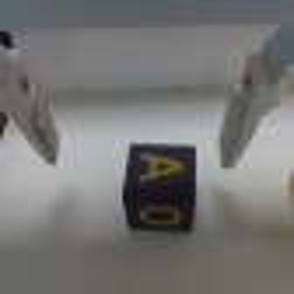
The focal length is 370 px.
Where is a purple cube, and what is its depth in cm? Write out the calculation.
Position in the image: (159, 190)
Edges: (159, 145), (159, 229)
Size in the image = 229 − 145 = 84 px
Physical size ≈ 4.4 cm
Depth = focal length × physical size ÷ size in the image = 370 × 4.4 ÷ 84 = 19.4 cm
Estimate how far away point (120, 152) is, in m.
0.23
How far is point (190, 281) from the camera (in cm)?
18.3
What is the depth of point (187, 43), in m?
0.24
